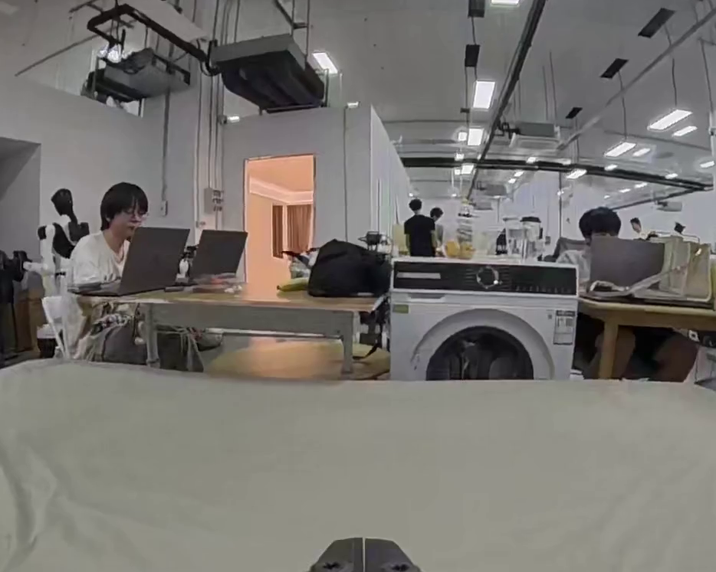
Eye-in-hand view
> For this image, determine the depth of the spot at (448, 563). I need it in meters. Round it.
0.3 m.
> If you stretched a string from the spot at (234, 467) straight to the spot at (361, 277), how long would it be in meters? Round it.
0.8 m.
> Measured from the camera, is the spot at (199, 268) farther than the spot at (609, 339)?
Yes.
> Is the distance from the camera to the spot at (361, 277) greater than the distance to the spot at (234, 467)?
Yes.
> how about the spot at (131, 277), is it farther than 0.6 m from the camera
Yes.
